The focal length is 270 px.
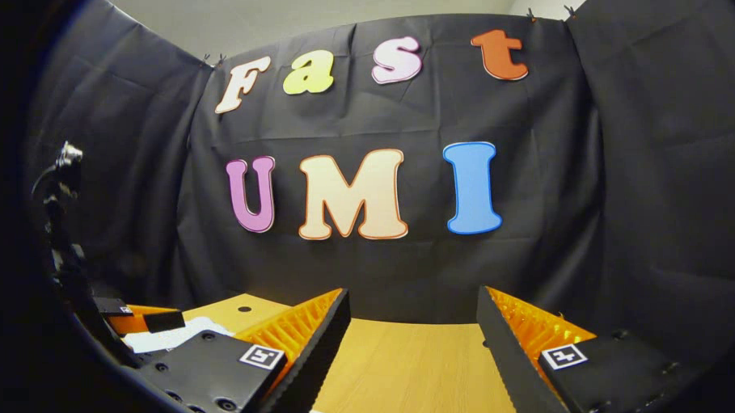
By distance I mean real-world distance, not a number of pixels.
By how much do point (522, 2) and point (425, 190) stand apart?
255.7 centimetres

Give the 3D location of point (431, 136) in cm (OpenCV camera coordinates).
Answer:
(20.9, -26.3, 81.6)

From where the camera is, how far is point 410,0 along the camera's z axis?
6.051ft

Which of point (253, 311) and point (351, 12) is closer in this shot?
point (253, 311)

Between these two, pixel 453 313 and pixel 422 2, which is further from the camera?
pixel 422 2

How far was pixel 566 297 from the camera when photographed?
2.228ft

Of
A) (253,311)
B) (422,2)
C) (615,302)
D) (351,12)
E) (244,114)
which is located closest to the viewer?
(615,302)

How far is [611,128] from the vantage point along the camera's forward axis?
0.556m

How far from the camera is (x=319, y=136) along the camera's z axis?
91.9 cm

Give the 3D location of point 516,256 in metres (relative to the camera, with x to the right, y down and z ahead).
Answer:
(0.472, 0.198, 0.730)

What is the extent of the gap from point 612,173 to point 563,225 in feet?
0.937

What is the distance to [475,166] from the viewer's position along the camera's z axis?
0.768 meters

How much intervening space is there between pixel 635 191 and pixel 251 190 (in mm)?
1380

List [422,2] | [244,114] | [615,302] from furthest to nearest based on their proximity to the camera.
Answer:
[422,2], [244,114], [615,302]

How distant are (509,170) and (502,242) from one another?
0.272 meters

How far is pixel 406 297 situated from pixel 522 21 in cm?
141.9

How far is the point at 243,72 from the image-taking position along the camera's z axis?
109.3 centimetres

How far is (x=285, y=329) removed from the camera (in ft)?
0.354

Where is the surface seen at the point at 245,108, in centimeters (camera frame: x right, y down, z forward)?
(-59.6, -48.9, 104.1)

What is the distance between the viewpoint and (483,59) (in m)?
0.775

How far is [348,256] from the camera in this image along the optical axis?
0.877 meters

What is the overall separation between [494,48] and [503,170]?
0.595 m

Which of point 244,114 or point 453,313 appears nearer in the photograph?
point 453,313
